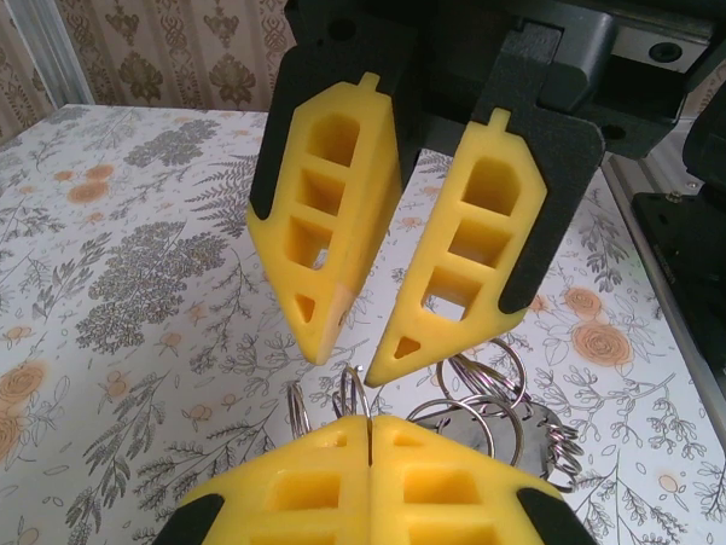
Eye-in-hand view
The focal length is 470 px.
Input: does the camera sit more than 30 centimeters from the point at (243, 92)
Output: yes
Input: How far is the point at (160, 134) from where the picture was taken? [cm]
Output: 58.5 centimeters
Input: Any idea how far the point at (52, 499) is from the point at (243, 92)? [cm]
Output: 56.6 centimeters
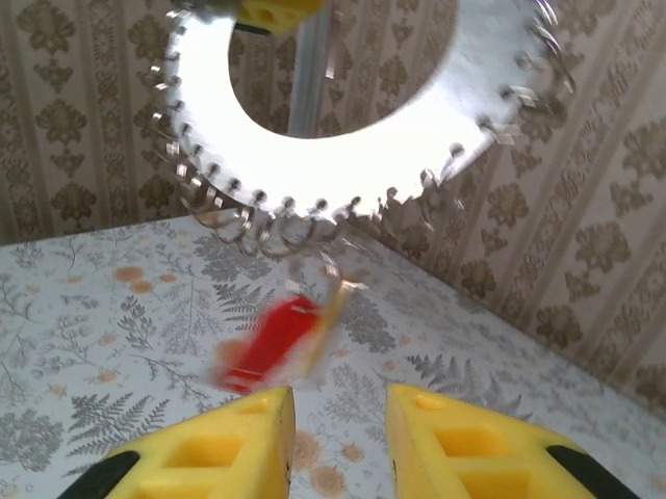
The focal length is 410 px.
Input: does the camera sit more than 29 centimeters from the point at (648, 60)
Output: yes
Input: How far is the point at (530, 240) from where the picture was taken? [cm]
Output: 61.2 centimeters
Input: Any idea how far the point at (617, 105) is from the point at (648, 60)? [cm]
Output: 5.3 centimeters
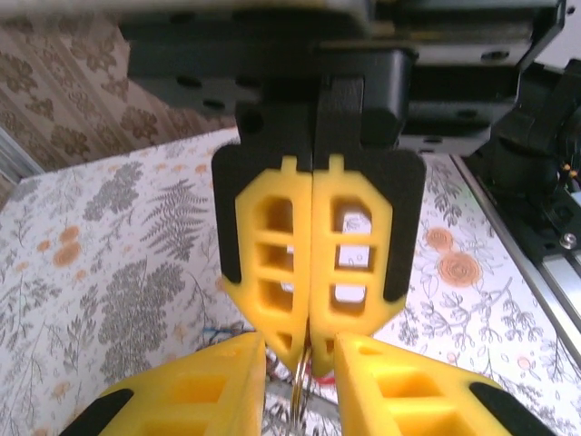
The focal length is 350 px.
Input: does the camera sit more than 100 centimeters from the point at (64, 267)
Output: no
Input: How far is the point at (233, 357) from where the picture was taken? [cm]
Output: 7.6 centimeters
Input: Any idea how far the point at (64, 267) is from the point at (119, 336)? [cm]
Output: 16.1 centimeters
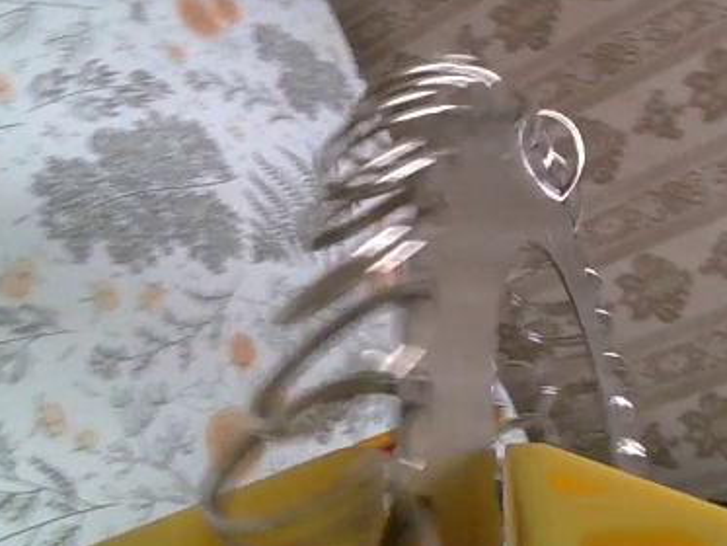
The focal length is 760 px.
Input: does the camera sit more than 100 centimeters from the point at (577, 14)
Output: no
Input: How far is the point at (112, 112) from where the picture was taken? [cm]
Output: 44.2 centimeters
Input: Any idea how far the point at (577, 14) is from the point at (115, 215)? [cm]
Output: 46.7 centimeters
